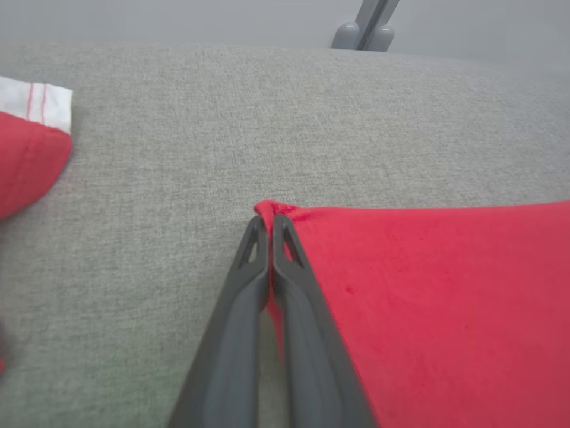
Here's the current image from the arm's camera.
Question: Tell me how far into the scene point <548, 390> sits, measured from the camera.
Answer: That's 10.9 centimeters.

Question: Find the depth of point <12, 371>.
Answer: Depth: 8.6 centimeters.

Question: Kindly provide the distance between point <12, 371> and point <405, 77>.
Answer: Somewhere around 26.6 centimeters.

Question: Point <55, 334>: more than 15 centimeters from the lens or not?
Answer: No

